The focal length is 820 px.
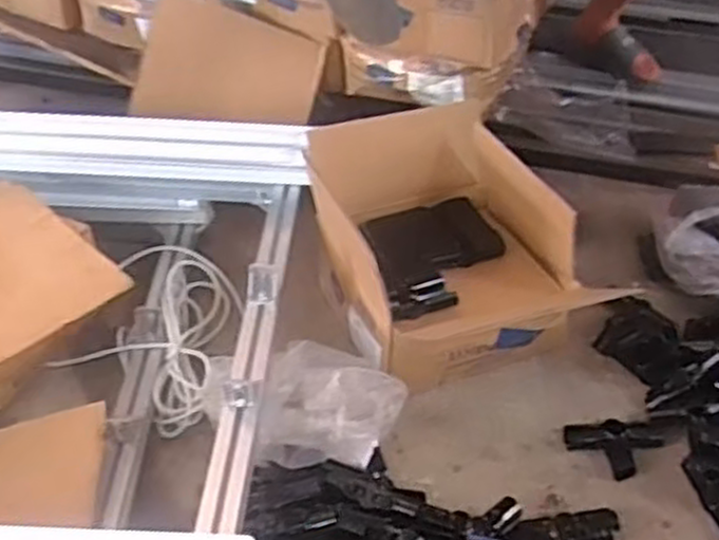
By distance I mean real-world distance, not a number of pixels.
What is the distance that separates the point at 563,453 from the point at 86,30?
4.297 ft

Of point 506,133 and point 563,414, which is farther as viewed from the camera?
point 506,133

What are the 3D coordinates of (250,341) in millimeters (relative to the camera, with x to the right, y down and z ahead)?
(-135, 93, 1054)

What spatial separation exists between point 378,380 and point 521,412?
0.712 ft

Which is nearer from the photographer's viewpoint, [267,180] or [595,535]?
[595,535]

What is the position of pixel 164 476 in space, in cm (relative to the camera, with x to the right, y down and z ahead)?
(-24.1, 26.0, 103.9)

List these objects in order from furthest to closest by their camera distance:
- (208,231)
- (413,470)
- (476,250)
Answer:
(208,231) → (476,250) → (413,470)

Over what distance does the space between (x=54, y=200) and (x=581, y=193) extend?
1.01 m

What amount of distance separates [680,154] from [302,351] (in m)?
1.08

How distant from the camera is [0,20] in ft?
5.93

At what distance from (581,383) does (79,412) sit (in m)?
0.68

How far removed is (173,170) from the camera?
1.43 metres

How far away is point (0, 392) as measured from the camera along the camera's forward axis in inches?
44.75

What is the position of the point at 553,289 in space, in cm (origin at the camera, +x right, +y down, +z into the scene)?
(28.6, 2.9, 117.8)

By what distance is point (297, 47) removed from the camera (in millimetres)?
1502

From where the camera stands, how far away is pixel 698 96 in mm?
1791

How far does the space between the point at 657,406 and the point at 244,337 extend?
577mm

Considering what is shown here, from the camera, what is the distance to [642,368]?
46.04 inches

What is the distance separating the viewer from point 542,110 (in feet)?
5.72

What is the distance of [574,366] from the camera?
119.7cm

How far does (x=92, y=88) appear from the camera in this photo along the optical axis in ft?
6.12

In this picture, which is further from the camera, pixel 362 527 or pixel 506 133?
pixel 506 133

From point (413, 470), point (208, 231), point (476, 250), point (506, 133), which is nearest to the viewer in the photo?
point (413, 470)
